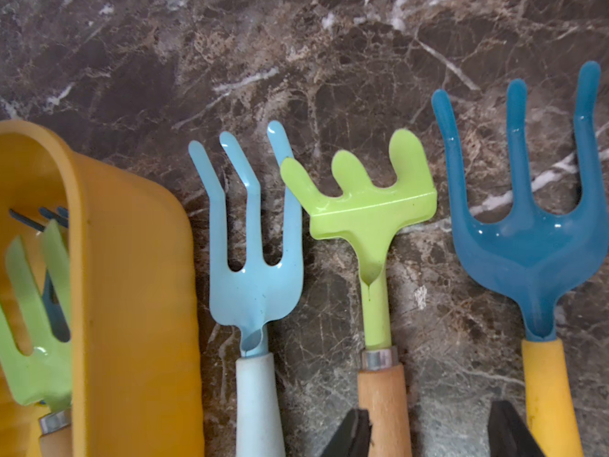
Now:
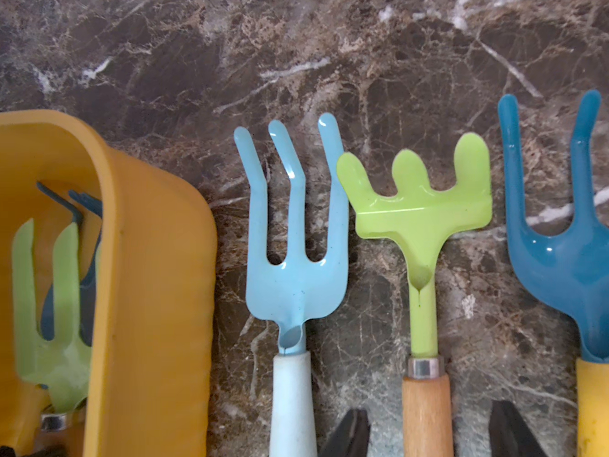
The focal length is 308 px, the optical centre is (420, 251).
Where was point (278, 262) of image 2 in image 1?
[238, 269]
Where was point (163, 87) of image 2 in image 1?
[123, 108]
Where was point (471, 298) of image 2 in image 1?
[423, 289]
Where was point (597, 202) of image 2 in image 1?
[535, 187]
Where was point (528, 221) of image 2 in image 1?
[472, 211]
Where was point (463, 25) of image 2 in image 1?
[401, 26]
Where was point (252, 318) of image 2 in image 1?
[218, 325]
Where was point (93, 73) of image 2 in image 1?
[56, 99]
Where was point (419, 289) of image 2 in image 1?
[368, 285]
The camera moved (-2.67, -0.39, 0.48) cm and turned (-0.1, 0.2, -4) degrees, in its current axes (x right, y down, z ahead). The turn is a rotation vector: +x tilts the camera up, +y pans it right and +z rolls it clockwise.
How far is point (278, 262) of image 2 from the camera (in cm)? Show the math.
Match in image 1: (238, 269)
Lens distortion: small
Without the rotation = (238, 269) rotated by (0.1, -0.2, 4) degrees = (236, 256)
Shift in x = 236 − 278 = -42 px
Pixels from centre = 236 − 420 = -184 px
Depth = (focal length × move right − pixels from centre × move ahead) / shift = (308 × (-2.67) − (-184) × 0.48) / (-42) = (-822.36 − (-88.32)) / (-42) = -734.04 / (-42) = 17.5 cm
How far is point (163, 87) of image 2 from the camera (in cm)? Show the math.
Match in image 1: (123, 108)
Lens distortion: small, but non-square pixels can throw off triangulation
Depth by eye ≈ 20.8 cm
